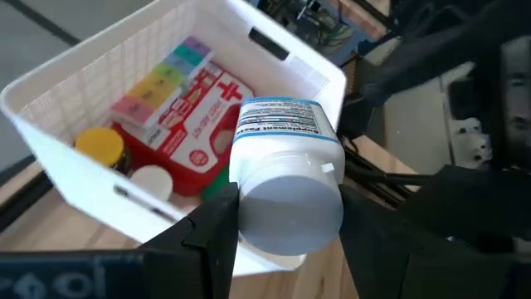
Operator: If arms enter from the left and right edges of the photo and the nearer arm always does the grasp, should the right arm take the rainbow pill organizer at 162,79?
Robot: no
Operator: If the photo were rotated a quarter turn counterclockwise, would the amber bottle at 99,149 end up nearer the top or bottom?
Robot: bottom
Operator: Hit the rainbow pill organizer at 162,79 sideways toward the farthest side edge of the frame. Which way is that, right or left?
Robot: right
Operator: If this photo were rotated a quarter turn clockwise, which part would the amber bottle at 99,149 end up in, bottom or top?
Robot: top
